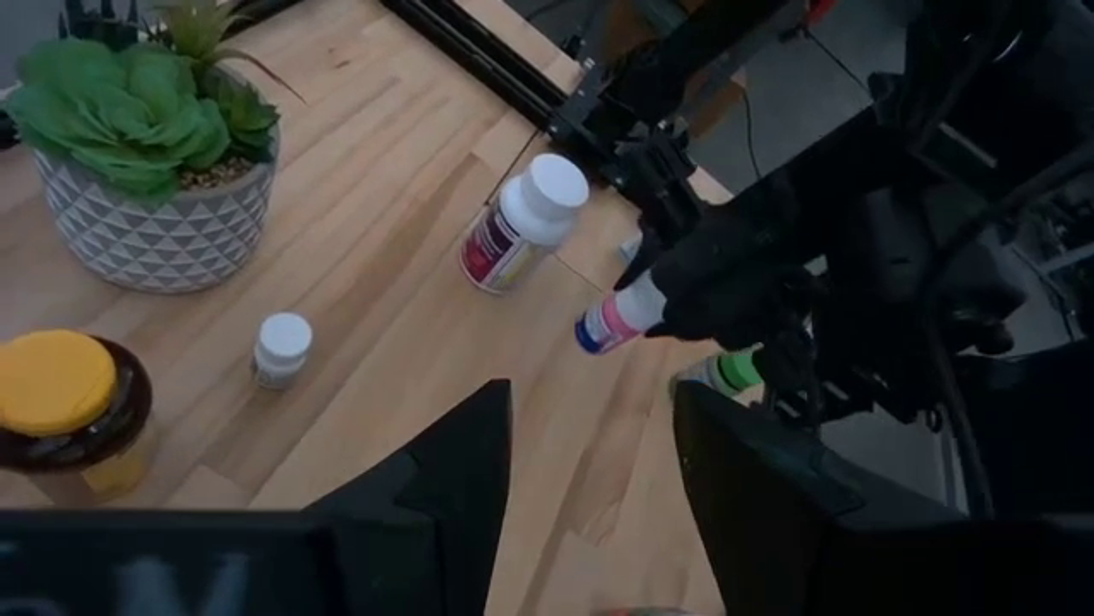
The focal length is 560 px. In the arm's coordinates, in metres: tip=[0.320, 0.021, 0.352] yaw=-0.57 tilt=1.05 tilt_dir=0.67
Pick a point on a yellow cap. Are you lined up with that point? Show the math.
Yellow cap: pixel (58, 375)
Going straight down, the gripper lands at: (296, 612)
Error right in the picture: about -0.145 m
Error up in the picture: about 0.072 m
Picture right, in the arm's axes = (cos(yaw), sin(yaw)) = (cos(-0.57), sin(-0.57)) = (0.842, -0.540)
Picture up, in the arm's axes = (-sin(yaw), cos(yaw)) = (0.540, 0.842)
Move = error right * picture right + error up * picture up = -0.145 * (0.842, -0.540) + 0.072 * (0.540, 0.842) = (-0.083, 0.139) m
Target = tip + move = (0.320, 0.021) + (-0.083, 0.139) = (0.237, 0.160) m
Distance to move = sqrt((-0.083)^2 + 0.139^2) = 0.162 m
Lined up (within 0.02 m)? 0.162 >= 0.02, so no
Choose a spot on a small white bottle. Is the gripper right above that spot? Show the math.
Small white bottle: pixel (282, 344)
Going straight down, the gripper lands at: (296, 612)
Error right in the picture: about -0.059 m
Error up in the picture: about 0.150 m
Picture right, in the arm's axes = (cos(yaw), sin(yaw)) = (cos(-0.57), sin(-0.57)) = (0.842, -0.540)
Picture up, in the arm's axes = (-sin(yaw), cos(yaw)) = (0.540, 0.842)
Move = error right * picture right + error up * picture up = -0.059 * (0.842, -0.540) + 0.150 * (0.540, 0.842) = (0.031, 0.158) m
Target = tip + move = (0.320, 0.021) + (0.031, 0.158) = (0.351, 0.179) m
Distance to move = sqrt(0.031^2 + 0.158^2) = 0.161 m
Lined up (within 0.02 m)? 0.161 >= 0.02, so no
